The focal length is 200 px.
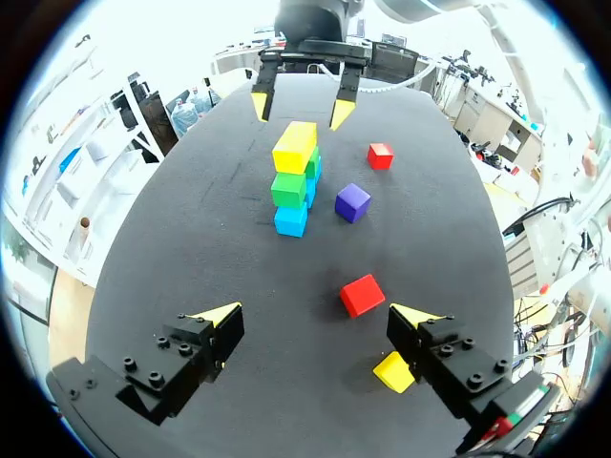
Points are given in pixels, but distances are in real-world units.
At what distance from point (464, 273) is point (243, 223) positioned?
0.980 ft

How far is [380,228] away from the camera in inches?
9.57

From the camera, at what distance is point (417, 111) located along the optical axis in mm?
437

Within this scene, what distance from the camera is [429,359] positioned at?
0.180ft

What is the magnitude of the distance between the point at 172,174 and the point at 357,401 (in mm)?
450

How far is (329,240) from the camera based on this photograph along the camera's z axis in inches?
9.23

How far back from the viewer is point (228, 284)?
206 mm

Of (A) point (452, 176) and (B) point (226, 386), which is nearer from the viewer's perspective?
(B) point (226, 386)

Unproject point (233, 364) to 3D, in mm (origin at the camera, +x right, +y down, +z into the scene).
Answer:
(-83, 135, 161)

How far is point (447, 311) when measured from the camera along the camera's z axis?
0.19 meters

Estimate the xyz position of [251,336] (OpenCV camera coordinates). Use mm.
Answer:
(-64, 105, 179)

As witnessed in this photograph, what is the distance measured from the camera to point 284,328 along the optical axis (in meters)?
0.18

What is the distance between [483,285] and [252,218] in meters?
0.33

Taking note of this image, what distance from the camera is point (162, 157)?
1245 mm

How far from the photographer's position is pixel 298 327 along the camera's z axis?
185 millimetres

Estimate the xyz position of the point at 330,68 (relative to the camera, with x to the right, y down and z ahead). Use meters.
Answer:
(0.163, -1.671, 1.525)

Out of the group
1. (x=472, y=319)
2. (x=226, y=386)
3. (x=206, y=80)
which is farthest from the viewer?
(x=206, y=80)

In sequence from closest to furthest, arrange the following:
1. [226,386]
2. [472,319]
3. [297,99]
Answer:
[226,386]
[472,319]
[297,99]

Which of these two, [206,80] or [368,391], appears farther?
[206,80]

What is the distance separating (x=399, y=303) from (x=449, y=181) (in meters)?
0.24

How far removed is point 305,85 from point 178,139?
5.821 ft

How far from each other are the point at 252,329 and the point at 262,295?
39 mm

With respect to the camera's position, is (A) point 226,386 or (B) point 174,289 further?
(B) point 174,289
